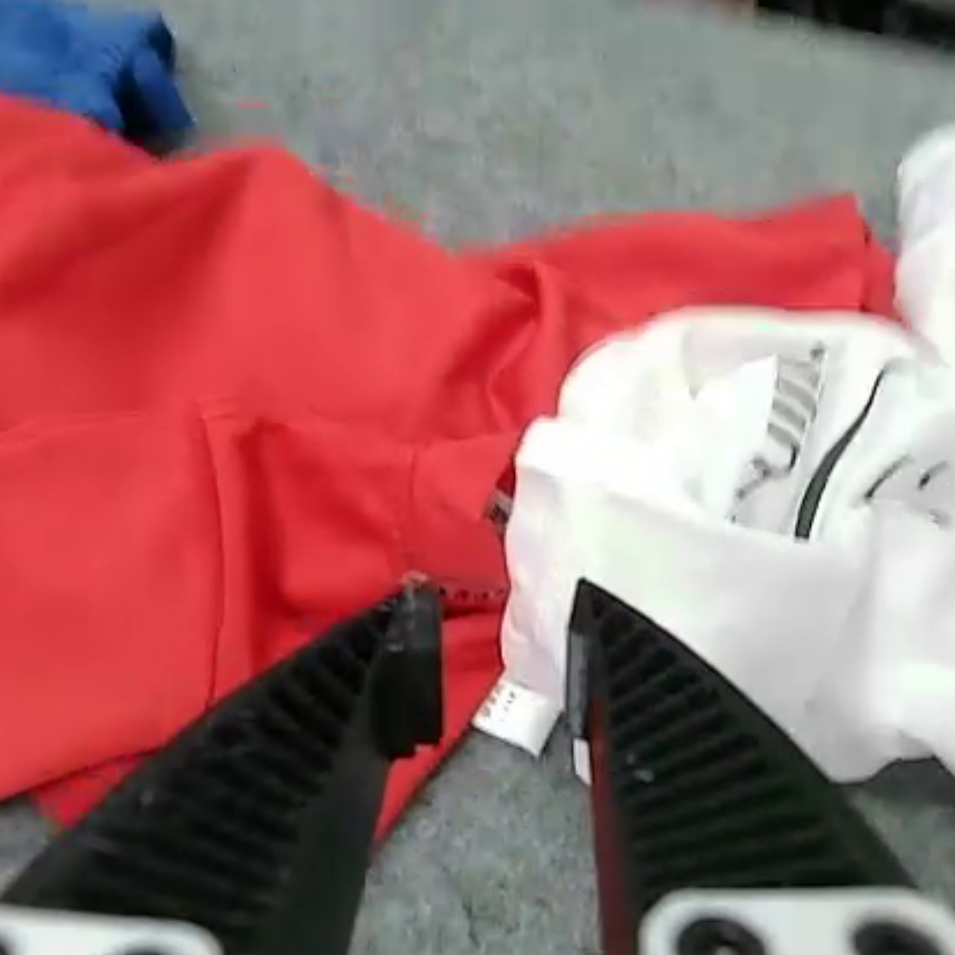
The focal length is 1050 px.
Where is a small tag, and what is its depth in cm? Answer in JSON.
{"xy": [512, 713], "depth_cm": 24.1}
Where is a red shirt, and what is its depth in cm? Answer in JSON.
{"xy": [65, 315], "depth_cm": 24.8}
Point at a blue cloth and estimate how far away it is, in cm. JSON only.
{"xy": [40, 47], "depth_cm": 31.5}
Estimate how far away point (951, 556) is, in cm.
24.5
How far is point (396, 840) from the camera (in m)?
0.225
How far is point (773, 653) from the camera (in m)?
0.219
